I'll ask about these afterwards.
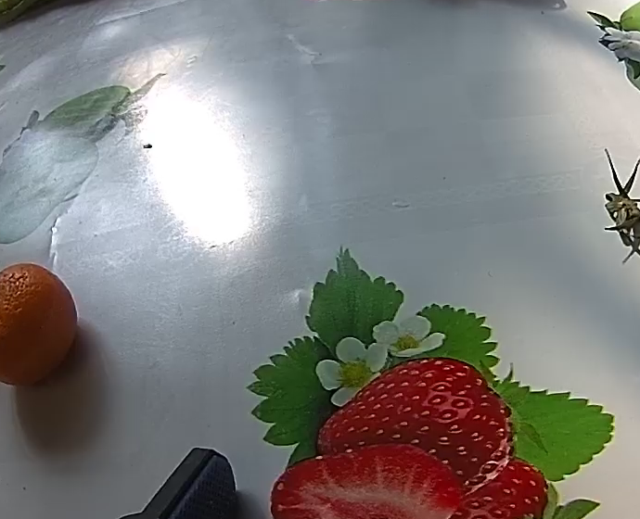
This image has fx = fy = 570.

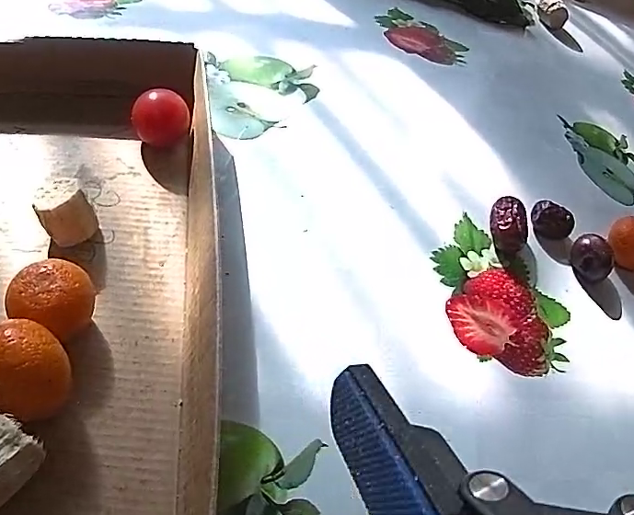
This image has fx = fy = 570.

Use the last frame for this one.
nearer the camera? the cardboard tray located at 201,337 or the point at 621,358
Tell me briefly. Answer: The cardboard tray located at 201,337 is closer.
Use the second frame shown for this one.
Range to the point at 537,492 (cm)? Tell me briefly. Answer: That's 21.0 cm.
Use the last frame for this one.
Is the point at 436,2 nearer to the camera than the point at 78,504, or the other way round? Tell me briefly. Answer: The point at 78,504 sits closer.
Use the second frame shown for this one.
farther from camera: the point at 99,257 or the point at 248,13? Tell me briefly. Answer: That's the point at 248,13.
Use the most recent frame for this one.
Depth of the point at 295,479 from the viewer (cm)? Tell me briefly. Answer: Its depth is about 19.4 cm.
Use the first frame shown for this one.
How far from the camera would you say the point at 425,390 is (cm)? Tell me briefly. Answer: Roughly 12.2 cm from the viewpoint.
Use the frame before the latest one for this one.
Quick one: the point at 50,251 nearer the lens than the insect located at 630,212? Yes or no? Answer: No.
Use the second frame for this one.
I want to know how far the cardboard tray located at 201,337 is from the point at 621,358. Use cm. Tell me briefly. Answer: Roughly 21.8 cm.
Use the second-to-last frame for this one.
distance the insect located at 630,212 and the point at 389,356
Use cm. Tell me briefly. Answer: Around 7.9 cm.
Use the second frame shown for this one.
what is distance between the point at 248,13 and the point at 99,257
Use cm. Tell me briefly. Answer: About 26.1 cm apart.
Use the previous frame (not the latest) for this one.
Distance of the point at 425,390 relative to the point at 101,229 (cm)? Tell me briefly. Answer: Roughly 12.1 cm.
